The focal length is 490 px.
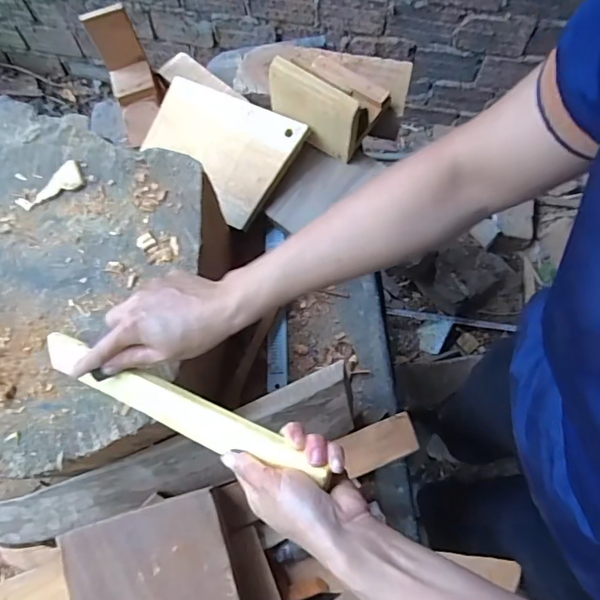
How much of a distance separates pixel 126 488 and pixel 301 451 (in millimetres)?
312

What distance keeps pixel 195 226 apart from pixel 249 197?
0.193 meters

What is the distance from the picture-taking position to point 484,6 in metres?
1.177

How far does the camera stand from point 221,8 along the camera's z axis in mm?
1320

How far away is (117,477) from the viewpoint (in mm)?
581

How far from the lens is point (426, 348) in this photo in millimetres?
1357

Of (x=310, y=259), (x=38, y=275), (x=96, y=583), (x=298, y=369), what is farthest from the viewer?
(x=298, y=369)

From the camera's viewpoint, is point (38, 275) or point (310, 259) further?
point (38, 275)

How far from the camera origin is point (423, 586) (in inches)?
12.26

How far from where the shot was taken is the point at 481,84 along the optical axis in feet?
4.586

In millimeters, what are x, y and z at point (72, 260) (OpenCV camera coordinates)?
(-258, -45, 557)

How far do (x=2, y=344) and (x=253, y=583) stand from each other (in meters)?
0.381

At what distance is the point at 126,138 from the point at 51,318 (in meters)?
0.437

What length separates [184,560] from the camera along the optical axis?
504 millimetres

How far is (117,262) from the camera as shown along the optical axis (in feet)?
1.815

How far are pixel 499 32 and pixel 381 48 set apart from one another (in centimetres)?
30.0

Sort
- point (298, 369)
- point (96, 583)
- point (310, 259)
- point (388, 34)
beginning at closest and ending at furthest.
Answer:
point (310, 259) → point (96, 583) → point (298, 369) → point (388, 34)

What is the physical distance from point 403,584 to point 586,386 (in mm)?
171

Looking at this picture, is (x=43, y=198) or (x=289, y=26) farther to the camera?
(x=289, y=26)

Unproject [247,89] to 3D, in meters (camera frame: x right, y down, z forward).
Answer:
(-0.087, -0.346, 0.807)

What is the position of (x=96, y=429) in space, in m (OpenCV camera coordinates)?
(-0.206, 0.131, 0.496)

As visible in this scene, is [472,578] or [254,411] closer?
[472,578]

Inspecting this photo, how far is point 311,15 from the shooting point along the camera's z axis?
1284 mm
